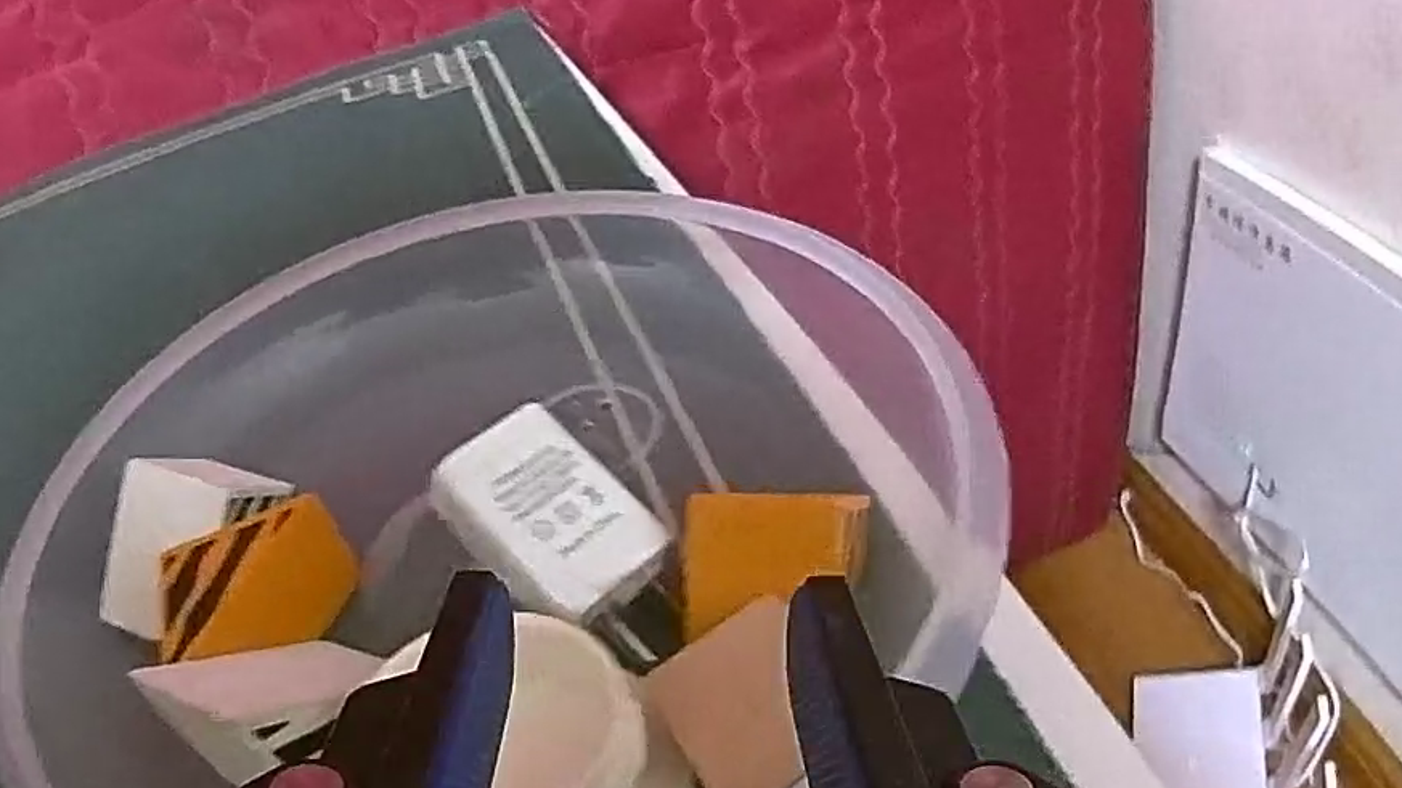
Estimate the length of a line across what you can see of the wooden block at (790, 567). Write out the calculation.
True size ≈ 3.4 cm
Endpoints: (682, 565), (859, 569)
Apparent size = √((859 - 682)² + (569 - 565)²) = 177 px
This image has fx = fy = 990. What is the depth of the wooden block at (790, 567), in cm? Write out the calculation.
Distance = focal length × true size / apparent size = 990 × 3.4 / 177 = 19.0 cm
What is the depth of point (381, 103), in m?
0.493
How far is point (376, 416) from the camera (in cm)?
27.3
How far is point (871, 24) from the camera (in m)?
0.648
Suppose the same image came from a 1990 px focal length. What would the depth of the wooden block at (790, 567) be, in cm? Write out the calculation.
Distance = focal length × true size / apparent size = 1990 × 3.4 / 177 = 38.2 cm
